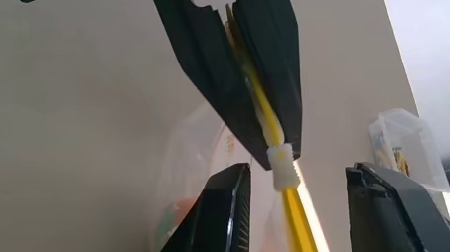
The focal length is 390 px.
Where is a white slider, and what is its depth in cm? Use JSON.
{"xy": [280, 161], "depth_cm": 10.9}
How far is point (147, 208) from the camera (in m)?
0.218
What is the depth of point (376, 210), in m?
0.073
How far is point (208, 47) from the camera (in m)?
0.106
